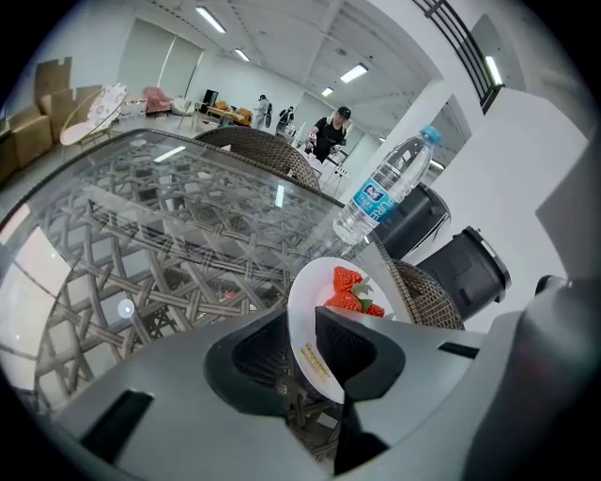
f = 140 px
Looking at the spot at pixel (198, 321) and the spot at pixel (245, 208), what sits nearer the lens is the spot at pixel (198, 321).
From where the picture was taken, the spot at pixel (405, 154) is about 0.15 meters away.
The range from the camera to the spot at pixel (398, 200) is 0.18 meters.
